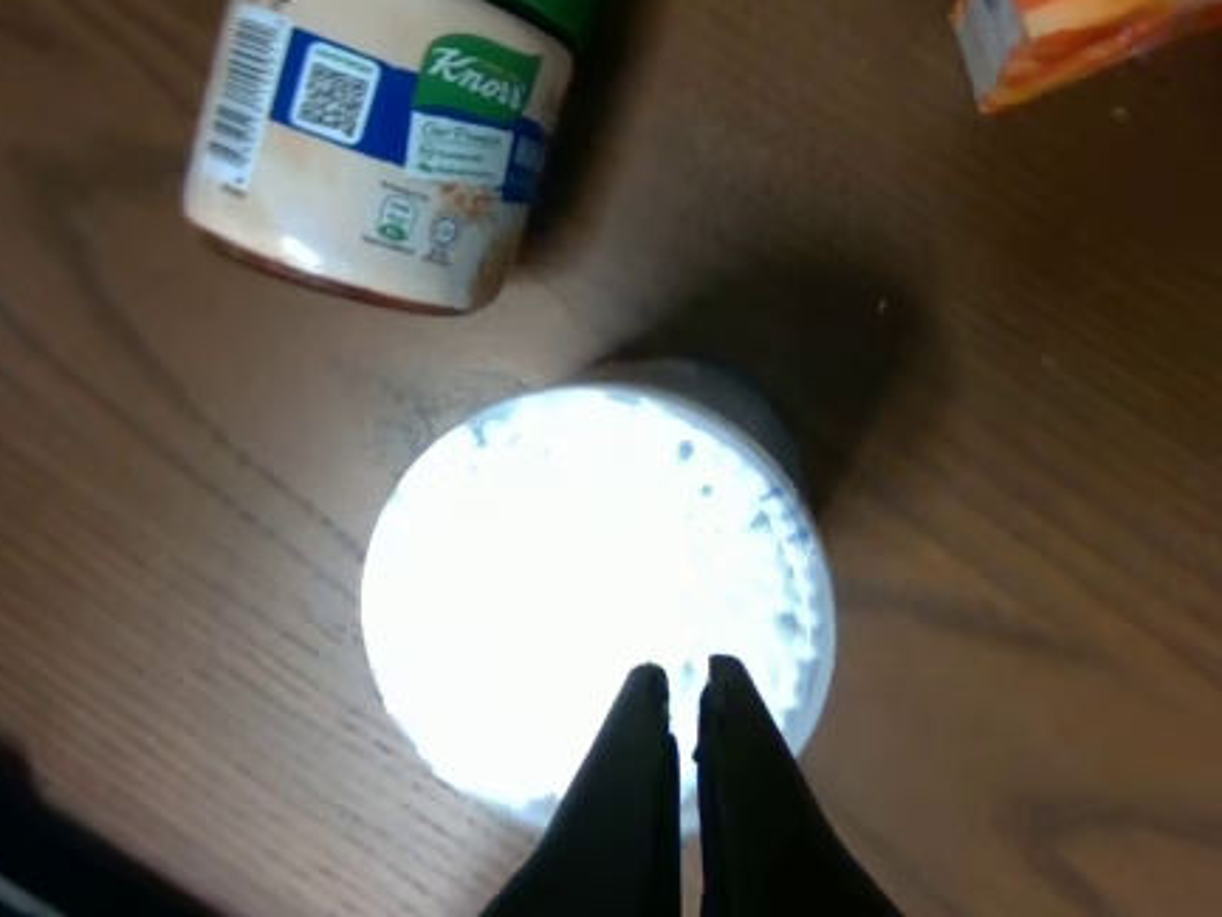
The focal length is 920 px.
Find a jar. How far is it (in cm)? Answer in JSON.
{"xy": [413, 1], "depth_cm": 15.9}
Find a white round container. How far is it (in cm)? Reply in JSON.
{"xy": [596, 548], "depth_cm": 13.6}
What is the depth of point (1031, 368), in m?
0.217
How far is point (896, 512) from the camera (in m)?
0.226
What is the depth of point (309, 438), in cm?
24.1
